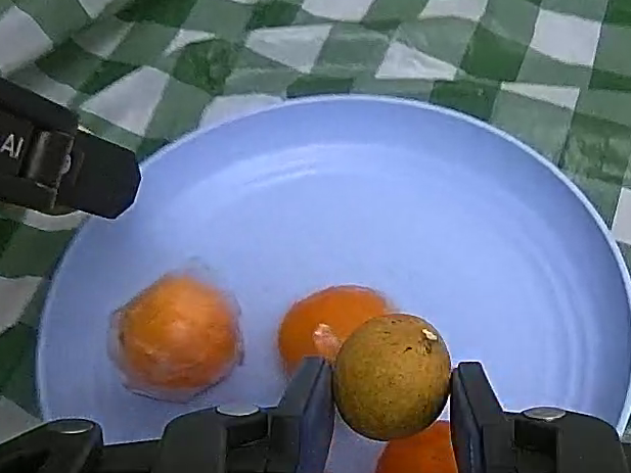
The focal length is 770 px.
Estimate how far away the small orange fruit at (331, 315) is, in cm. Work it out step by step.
Physical size ≈ 3.5 cm
Edge pixels: (281, 358), (365, 287)
Size in the image = sqrt((365 - 281)^2 + (358 - 287)^2) = 110 px
Distance from the camera = focal length * physical size / size in the image = 770 * 3.5 / 110 = 24.5 cm
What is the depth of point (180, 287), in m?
0.241
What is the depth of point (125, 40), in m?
0.375
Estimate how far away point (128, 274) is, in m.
0.269
